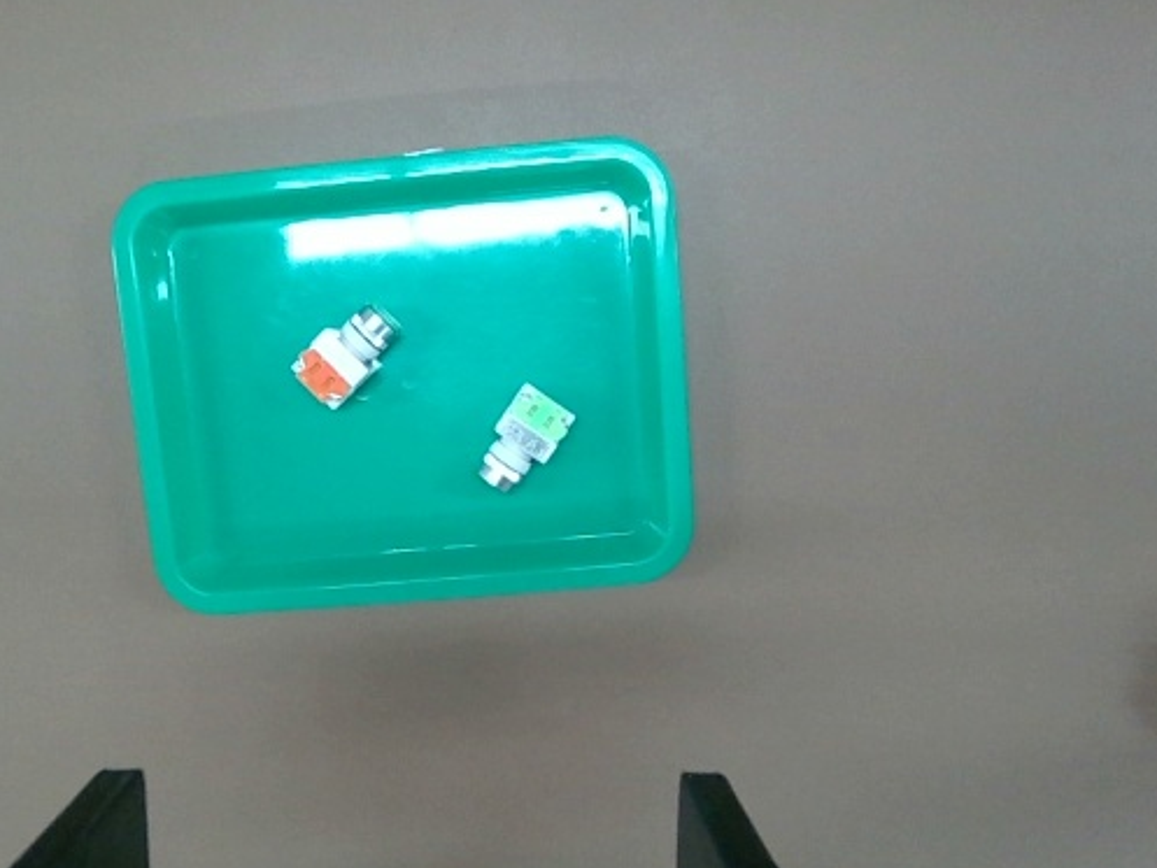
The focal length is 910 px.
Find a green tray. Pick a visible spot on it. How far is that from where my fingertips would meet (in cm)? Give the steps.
Where the fingertips would meet: at (416, 793), depth: about 16.4 cm
Green tray: at (406, 561), depth: about 57.1 cm
Forward = object depth - fingertip depth = 57.1 - 16.4 = 40.7 cm
Right of the fingertips: about -3.2 cm
Down from the fingertips: about 0.7 cm
Distance = sqrt(forward^2 + right^2 + down^2) = sqrt(40.7^2 + (-3.2)^2 + 0.7^2) = 40.8 cm
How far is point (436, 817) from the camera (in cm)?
60.4
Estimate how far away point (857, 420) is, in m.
0.561
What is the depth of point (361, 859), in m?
0.610
